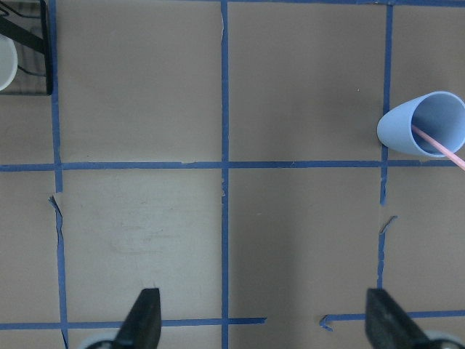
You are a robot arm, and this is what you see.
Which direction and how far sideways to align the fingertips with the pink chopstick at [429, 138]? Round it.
Right by 0.24 m.
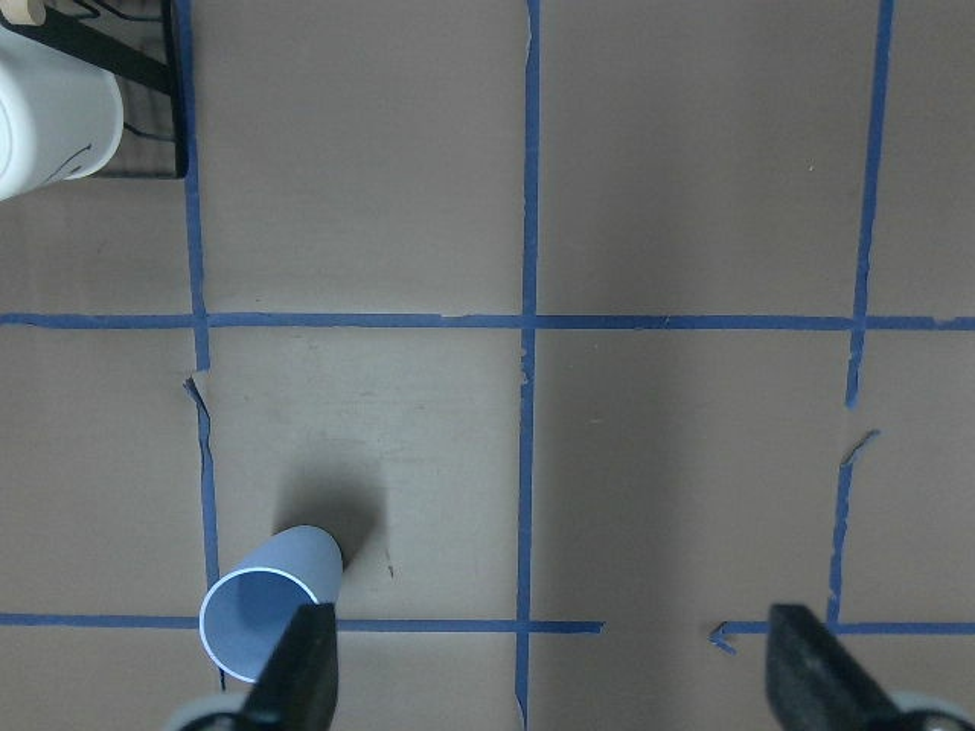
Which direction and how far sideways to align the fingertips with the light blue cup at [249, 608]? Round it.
Left by 0.19 m.
